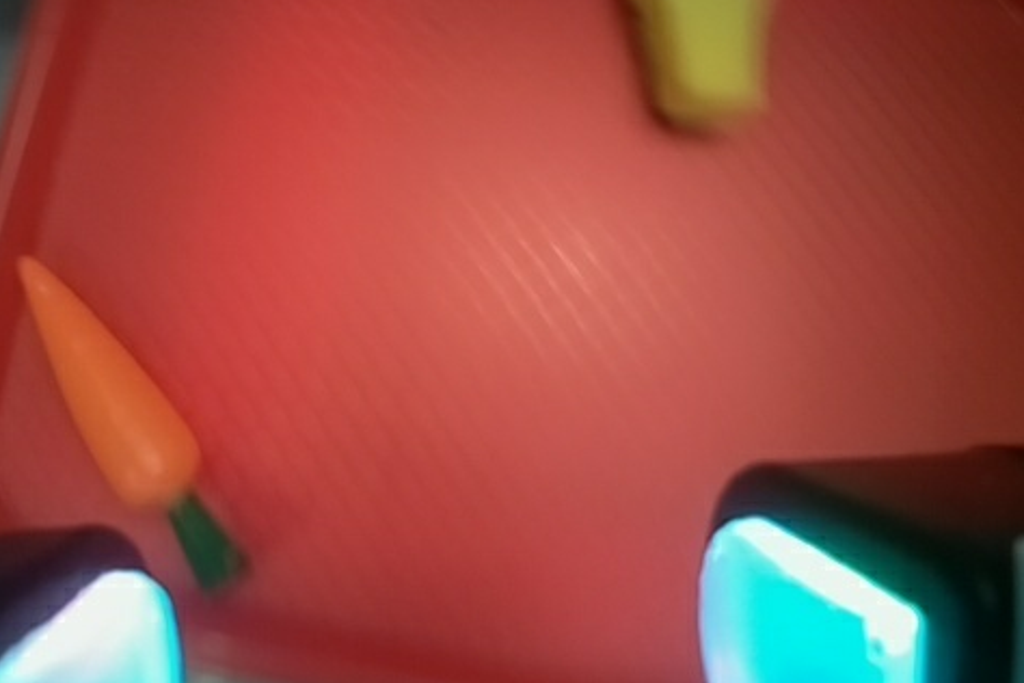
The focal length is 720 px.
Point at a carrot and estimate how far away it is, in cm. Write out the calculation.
Location: (145, 450)
Edges: (86, 448), (161, 392)
Span in the image = √((161 - 86)² + (448 - 392)²) = 94 px
True span ≈ 2.8 cm
Distance = focal length × true span / span in the image = 720 × 2.8 / 94 = 21.4 cm
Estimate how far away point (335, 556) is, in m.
0.23
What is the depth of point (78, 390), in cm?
21.8
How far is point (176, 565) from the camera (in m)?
0.23
